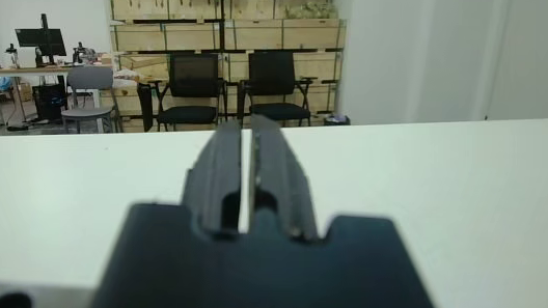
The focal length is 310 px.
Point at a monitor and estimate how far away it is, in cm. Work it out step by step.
Pixel: (39, 37)
Edge pixels: (19, 42), (62, 42)
Apparent span = 62 - 19 = 43 px
Real span: about 43.1 cm
Distance = focal length * real span / apparent span = 310 * 43.1 / 43 = 310.7 cm
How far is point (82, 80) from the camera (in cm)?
264.0
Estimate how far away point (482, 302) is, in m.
0.22
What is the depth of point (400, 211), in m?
0.35
